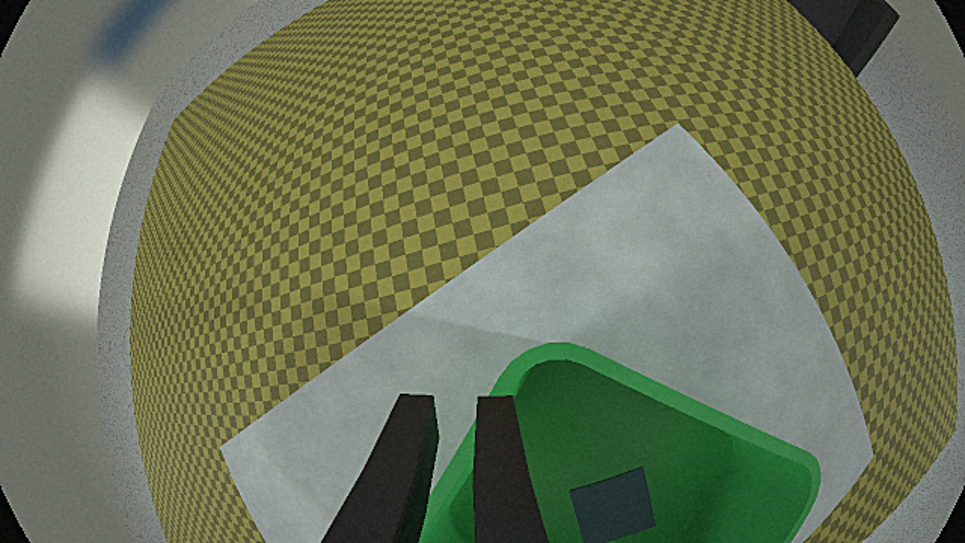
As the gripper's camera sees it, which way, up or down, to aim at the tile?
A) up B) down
B

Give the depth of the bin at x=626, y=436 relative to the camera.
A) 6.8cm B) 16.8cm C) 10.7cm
B

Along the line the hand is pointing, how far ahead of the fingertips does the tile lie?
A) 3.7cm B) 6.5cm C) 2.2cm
A

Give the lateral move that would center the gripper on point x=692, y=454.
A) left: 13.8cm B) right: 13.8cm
B

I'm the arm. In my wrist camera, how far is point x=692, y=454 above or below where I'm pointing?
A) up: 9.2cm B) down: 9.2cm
B

